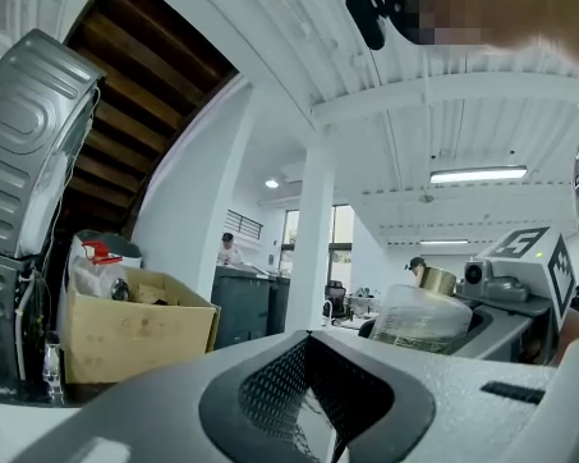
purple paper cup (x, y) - Purple paper cup not found.
white column pixel - [311, 234]
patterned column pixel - No patterned column in this image.
